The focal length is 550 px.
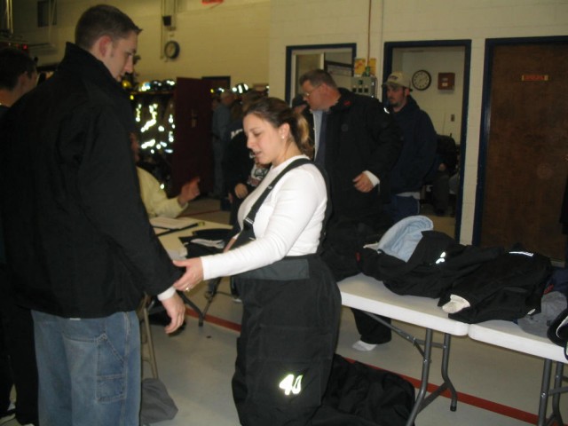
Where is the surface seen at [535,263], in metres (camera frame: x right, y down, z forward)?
(1.02, 0.20, 2.21)

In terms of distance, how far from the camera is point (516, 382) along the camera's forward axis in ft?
10.4

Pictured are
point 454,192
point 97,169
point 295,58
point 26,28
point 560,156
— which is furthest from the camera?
point 26,28

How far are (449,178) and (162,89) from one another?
5154 mm

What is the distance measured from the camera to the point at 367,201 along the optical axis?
12.1 ft

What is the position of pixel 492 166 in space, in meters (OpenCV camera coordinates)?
(2.20, -0.49, 5.76)

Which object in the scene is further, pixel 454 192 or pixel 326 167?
pixel 454 192

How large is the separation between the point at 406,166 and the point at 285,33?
9.77 ft

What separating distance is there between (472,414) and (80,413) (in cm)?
203

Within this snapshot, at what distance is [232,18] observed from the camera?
401 inches

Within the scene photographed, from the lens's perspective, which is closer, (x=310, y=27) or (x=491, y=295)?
(x=491, y=295)

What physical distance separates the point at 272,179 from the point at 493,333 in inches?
39.5

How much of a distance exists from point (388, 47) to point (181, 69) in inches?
243

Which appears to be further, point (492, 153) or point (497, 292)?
point (492, 153)

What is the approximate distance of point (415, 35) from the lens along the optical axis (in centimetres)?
583

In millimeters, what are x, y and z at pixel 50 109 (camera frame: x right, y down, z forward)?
(-646, -286, 1506)

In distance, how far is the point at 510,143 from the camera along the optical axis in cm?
567

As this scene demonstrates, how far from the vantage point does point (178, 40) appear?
11023mm

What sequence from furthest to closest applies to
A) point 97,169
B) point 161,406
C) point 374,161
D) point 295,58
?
point 295,58, point 374,161, point 161,406, point 97,169

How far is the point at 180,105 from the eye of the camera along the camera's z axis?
9078 millimetres

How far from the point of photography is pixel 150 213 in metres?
3.77

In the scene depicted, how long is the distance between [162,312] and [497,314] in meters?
2.46

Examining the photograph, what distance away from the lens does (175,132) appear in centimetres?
905
